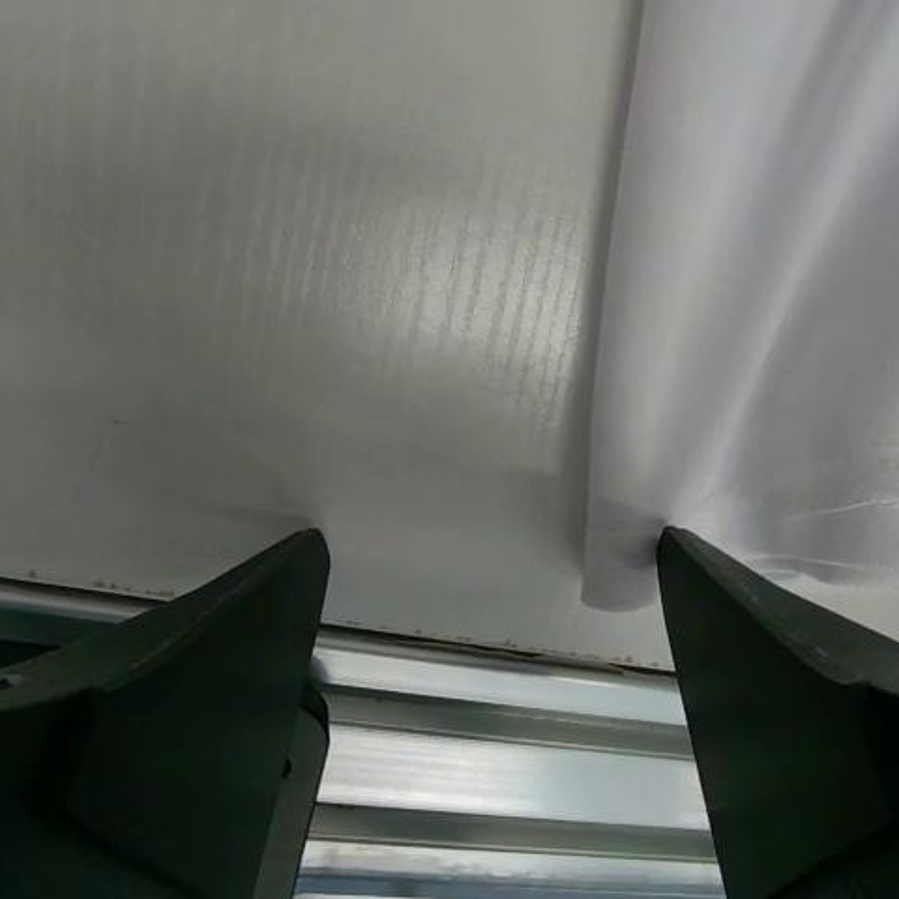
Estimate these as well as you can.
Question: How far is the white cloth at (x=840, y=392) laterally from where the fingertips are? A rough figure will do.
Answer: 8 cm to the right

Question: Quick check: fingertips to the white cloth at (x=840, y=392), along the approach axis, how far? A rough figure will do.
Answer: 3 cm

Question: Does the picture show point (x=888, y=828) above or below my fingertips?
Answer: below

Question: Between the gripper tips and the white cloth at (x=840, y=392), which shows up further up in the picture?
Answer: the white cloth at (x=840, y=392)

